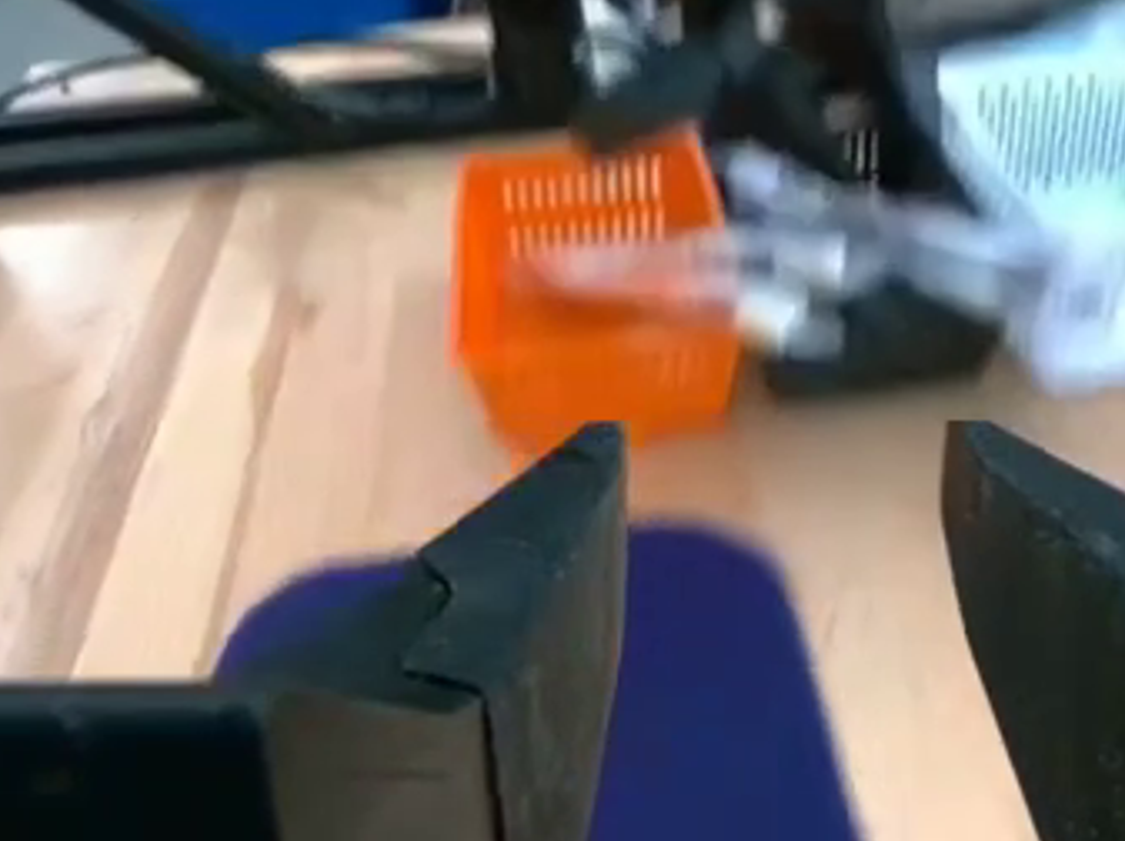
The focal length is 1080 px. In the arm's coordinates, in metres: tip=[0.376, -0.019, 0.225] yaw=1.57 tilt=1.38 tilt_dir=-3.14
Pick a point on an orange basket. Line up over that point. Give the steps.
Orange basket: at (572, 362)
Going straight down, the gripper lands: below the image
Offset right in the image ≈ -0.056 m
Offset up in the image ≈ 0.234 m
Image right, in the arm's axes = (cos(yaw), sin(yaw)) = (cos(1.57), sin(1.57)) = (0.001, 1.000)
Image up, in the arm's axes = (-sin(yaw), cos(yaw)) = (-1.000, 0.001)
Move = offset right × image right + offset up × image up = -0.056 × (0.001, 1.000) + 0.234 × (-1.000, 0.001) = (-0.234, -0.056) m
Target = tip + move = (0.376, -0.019) + (-0.234, -0.056) = (0.142, -0.075) m
Length of the move = √((-0.234)² + (-0.056)²) = 0.241 m
Lined up before the move (within 0.02 m)? 0.241 ≥ 0.02, so no
